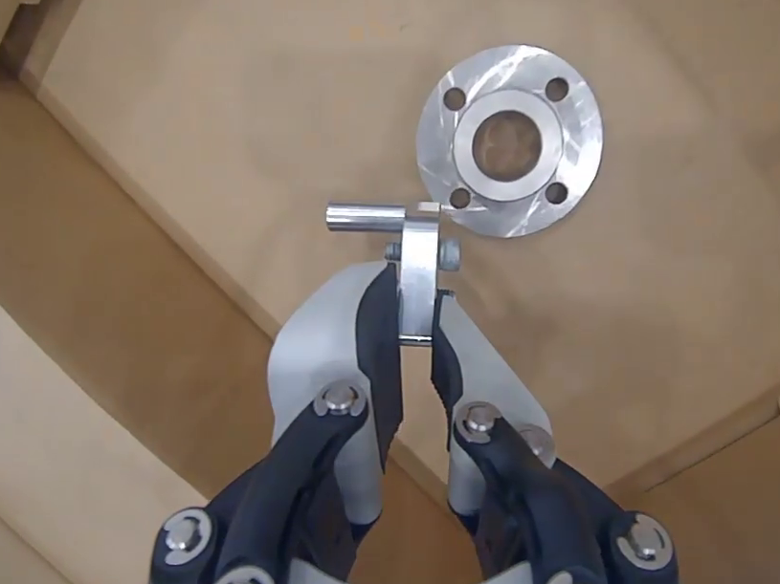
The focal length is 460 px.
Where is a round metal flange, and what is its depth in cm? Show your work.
Pixel: (509, 141)
Edges: (510, 45), (510, 236)
Size in the image = 236 - 45 = 191 px
Real size ≈ 5.9 cm
Depth = focal length · real size / size in the image = 460 · 5.9 / 191 = 14.2 cm
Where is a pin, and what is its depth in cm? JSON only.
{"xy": [408, 248], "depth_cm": 12.7}
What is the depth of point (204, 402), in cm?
15.7
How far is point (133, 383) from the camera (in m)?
0.15
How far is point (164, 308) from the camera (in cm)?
16.9
